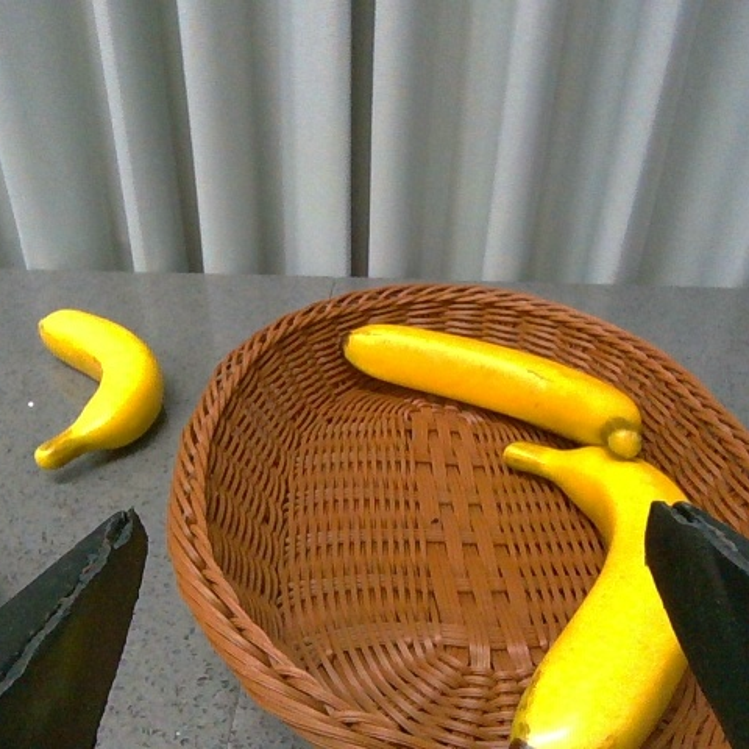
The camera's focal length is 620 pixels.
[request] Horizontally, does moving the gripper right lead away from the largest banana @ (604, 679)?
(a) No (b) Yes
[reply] (a)
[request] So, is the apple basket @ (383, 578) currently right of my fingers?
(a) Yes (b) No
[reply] (a)
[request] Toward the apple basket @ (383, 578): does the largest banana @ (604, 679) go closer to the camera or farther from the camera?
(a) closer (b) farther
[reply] (b)
